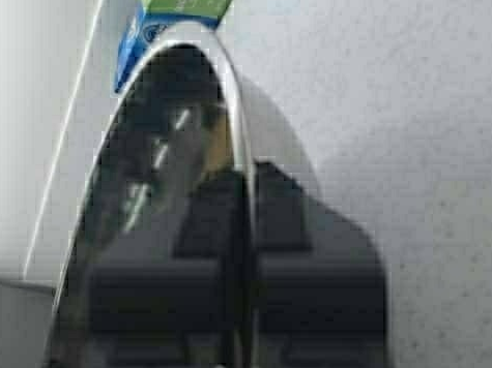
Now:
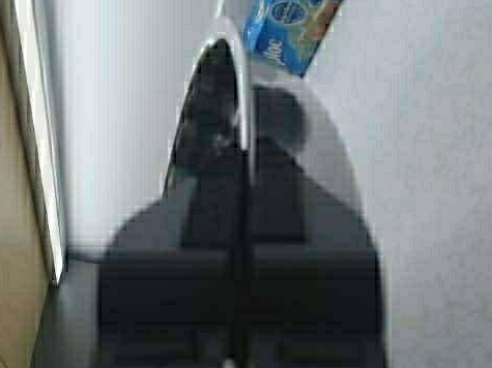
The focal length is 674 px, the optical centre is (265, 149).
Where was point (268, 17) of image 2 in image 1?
[139, 38]
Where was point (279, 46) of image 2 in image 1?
hidden
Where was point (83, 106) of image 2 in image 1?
out of view
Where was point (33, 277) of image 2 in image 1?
out of view
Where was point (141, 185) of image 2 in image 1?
[9, 195]
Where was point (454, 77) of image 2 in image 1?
[295, 131]
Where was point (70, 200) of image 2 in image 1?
out of view
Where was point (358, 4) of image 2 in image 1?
[229, 36]
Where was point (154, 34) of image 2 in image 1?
[24, 41]
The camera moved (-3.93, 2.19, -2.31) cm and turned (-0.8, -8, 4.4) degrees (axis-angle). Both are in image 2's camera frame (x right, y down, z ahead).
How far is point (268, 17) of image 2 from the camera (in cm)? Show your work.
Same point in image 1: (139, 38)
Lens distortion: small
Corrected for the turn = (139, 38) rotated by (0.8, 8, -4.4) degrees = (226, 37)
Shift in x = 226 − 268 = -42 px
Pixels from centre = 226 − 265 = -39 px
Depth = (focal length × move right − pixels from centre × move ahead) ÷ shift = (674 × (-3.93) − (-39) × (-2.31)) ÷ (-42) = (-2648.82 − 90.09) ÷ (-42) = -2738.91 ÷ (-42) = 65.2 cm
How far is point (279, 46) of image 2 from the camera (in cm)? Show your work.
Same point in image 1: hidden, so can't triangulate
Depth ≈ 68.6 cm
